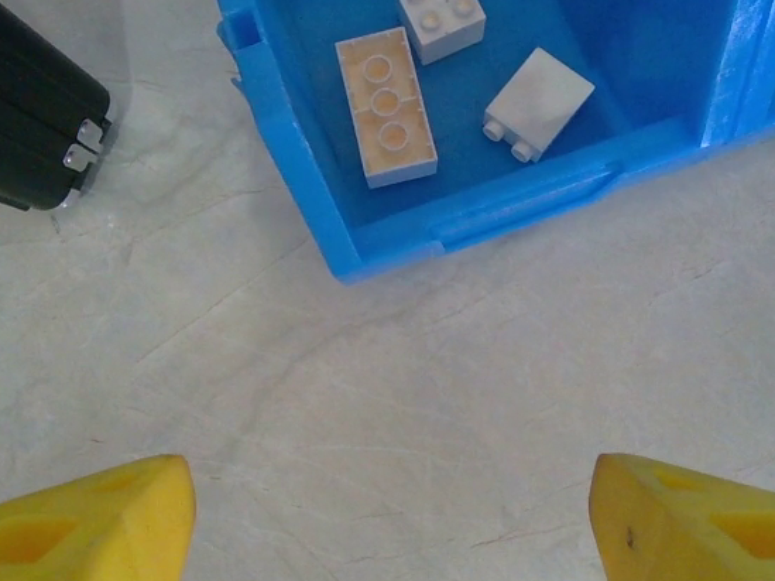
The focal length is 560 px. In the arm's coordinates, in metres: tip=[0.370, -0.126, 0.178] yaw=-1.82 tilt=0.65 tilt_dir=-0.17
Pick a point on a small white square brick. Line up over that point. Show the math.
Small white square brick: pixel (442, 13)
Where the gripper would land: (409, 422)
Gap right in the picture ≈ 0.019 m
Gap up in the picture ≈ 0.179 m
Picture right, in the arm's axes = (cos(yaw), sin(yaw)) = (cos(-1.82), sin(-1.82)) = (-0.247, -0.969)
Picture up, in the arm's axes = (-sin(yaw), cos(yaw)) = (0.969, -0.247)
Move = gap right × picture right + gap up × picture up = 0.019 × (-0.247, -0.969) + 0.179 × (0.969, -0.247) = (0.169, -0.063) m
Target = tip + move = (0.370, -0.126) + (0.169, -0.063) = (0.539, -0.189) m
Length of the move = √(0.169² + (-0.063)²) = 0.180 m
Lined up to begin with (within 0.02 m)? 0.180 ≥ 0.02, so no
